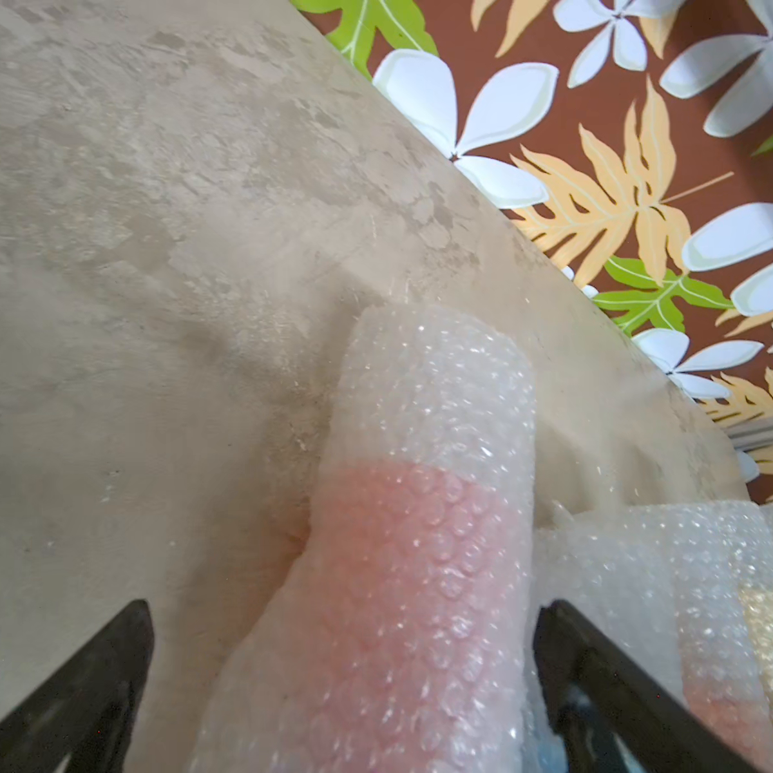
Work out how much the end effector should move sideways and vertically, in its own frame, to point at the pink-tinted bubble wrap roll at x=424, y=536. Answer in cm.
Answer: 2.5cm to the right / 2.0cm down.
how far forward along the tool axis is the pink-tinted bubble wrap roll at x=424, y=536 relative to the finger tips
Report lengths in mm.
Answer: About 45mm.
